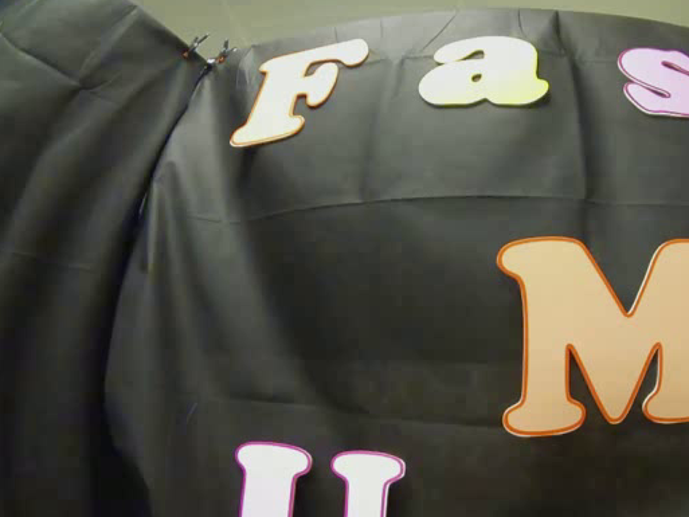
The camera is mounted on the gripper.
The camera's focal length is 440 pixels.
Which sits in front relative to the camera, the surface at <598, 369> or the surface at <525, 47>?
The surface at <598, 369>

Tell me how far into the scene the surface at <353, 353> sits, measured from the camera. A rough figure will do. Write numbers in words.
Six hundred eighty-three millimetres

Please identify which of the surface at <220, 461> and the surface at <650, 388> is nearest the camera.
The surface at <650, 388>

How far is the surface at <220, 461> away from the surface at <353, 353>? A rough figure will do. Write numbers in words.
Three hundred seventy-seven millimetres

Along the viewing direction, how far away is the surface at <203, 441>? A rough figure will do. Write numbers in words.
Seven hundred forty millimetres

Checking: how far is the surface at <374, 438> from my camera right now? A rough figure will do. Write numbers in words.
Six hundred fifty-four millimetres

